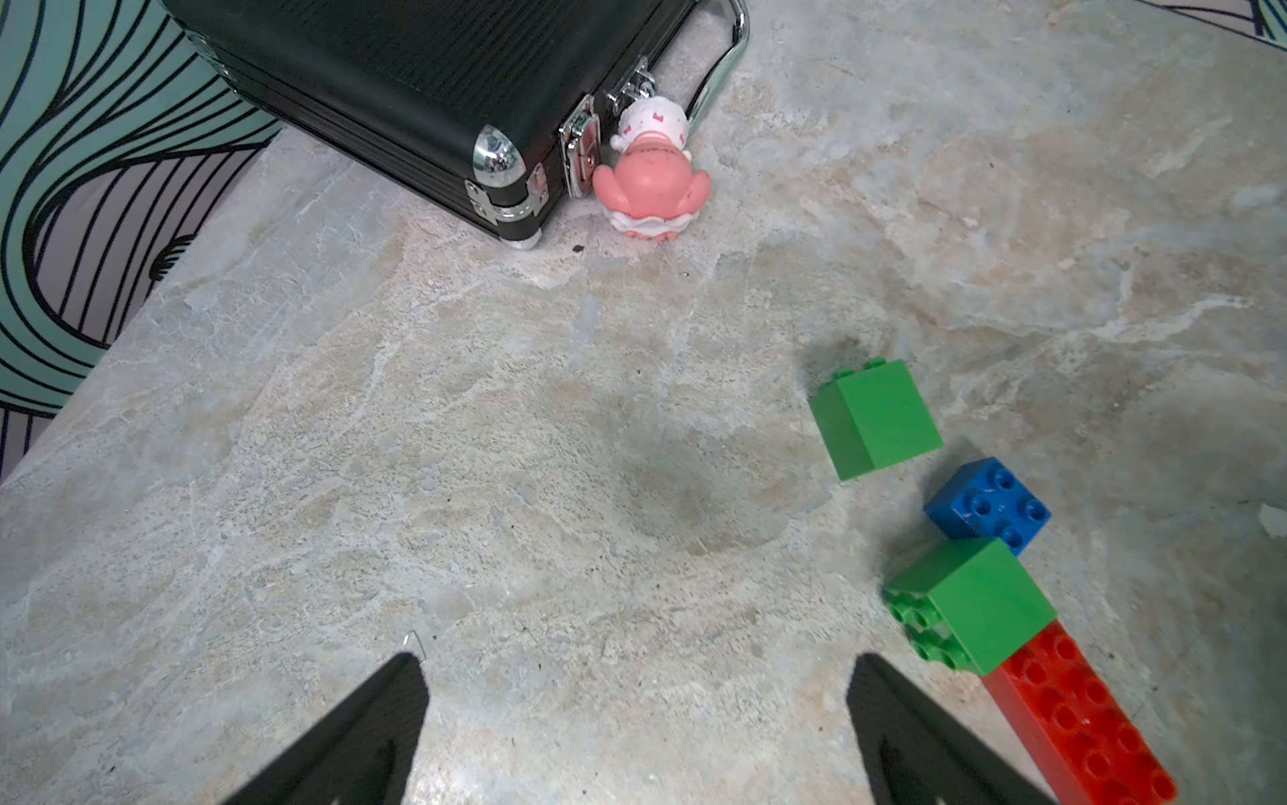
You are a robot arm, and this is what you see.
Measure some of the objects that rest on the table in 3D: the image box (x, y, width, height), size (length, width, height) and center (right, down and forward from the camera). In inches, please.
- green toy block: [885, 538, 171, 138], [1.9, 1.5, 1.1], [5.0, 3.0, 7.3] in
- green toy block: [810, 358, 134, 123], [1.6, 1.5, 1.2], [3.9, 0.3, 8.1] in
- blue toy block: [924, 458, 127, 98], [1.4, 1.3, 0.9], [5.9, 1.8, 7.9] in
- pink toy figurine: [593, 97, 119, 144], [2.6, 2.1, 1.5], [0.1, -4.2, 9.3] in

